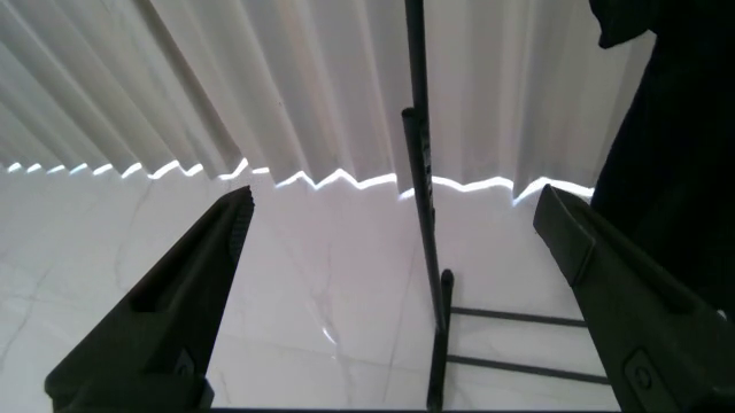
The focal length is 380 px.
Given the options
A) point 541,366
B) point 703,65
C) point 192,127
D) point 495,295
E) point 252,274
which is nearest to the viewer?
point 703,65

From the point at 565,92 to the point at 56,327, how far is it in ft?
6.176

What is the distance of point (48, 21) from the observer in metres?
1.334

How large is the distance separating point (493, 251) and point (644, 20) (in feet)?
2.730

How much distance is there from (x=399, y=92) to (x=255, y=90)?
1.721 feet

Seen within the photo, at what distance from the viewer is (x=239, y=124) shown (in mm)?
1490

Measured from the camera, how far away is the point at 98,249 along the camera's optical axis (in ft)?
5.058

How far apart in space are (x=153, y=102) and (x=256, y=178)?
507 millimetres

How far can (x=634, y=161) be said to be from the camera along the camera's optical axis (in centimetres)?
60.6

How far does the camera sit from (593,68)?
103.2cm

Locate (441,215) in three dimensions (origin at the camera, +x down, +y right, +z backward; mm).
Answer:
(22, 268, -1366)

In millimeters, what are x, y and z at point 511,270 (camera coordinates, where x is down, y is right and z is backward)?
(193, 454, -1183)

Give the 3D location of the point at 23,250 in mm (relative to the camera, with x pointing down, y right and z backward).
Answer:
(181, -1514, -1613)

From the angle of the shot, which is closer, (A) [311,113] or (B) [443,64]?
(B) [443,64]

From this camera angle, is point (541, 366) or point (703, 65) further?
point (541, 366)

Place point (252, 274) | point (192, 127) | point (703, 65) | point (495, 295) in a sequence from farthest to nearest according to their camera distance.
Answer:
point (192, 127) > point (252, 274) > point (495, 295) > point (703, 65)

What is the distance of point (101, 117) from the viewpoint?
162.9 cm

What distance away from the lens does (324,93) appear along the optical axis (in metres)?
1.281

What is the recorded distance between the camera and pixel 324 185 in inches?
60.75

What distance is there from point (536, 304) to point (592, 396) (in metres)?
0.263

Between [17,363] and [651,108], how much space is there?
1873mm

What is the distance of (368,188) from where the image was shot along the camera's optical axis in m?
1.495
